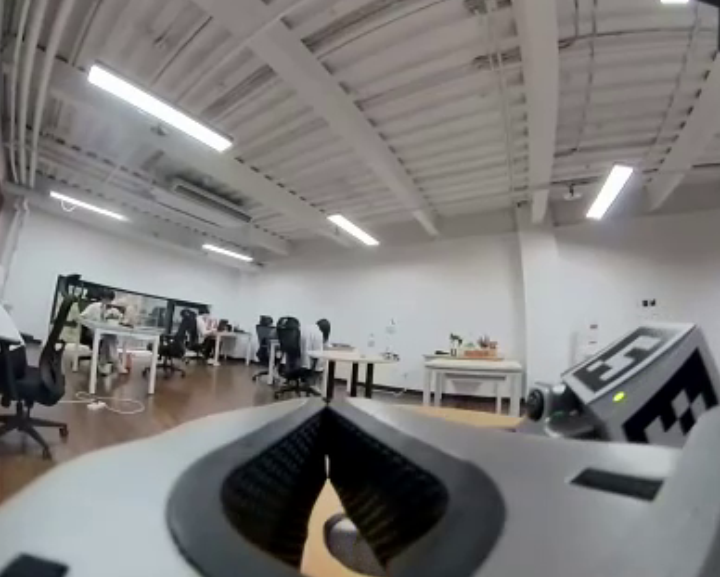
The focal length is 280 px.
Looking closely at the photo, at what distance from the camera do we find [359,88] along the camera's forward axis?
2.000 m

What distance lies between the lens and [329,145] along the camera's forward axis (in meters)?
2.751

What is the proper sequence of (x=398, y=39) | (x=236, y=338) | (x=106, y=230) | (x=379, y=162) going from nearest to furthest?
1. (x=398, y=39)
2. (x=379, y=162)
3. (x=106, y=230)
4. (x=236, y=338)

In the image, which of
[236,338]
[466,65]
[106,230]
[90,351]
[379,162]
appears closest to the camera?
[466,65]

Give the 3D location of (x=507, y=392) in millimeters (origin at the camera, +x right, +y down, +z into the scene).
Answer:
(2072, 1454, 3703)

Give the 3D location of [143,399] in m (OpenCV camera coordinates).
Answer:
(-2.241, 1.256, 2.357)

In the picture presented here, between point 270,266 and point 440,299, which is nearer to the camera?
point 440,299

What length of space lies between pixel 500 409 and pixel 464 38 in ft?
11.803

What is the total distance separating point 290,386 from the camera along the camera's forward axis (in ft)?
11.901

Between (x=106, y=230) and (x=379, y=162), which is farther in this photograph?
(x=106, y=230)

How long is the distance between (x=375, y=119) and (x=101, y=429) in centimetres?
358.6

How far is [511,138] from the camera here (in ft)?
8.282

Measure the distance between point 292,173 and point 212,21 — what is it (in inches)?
81.63

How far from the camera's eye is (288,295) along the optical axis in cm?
547.4

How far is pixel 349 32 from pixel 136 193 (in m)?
3.776

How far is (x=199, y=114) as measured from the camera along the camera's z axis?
83.60 inches

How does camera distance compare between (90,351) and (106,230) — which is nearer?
(90,351)

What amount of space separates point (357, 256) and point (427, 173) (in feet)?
7.103

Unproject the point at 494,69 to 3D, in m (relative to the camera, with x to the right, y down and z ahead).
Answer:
(1.105, -1.641, 1.731)

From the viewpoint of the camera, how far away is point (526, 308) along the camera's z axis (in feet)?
12.192

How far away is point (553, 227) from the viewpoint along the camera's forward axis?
3.703 metres

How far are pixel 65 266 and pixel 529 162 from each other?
21.234 feet

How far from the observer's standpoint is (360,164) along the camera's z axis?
121.89 inches
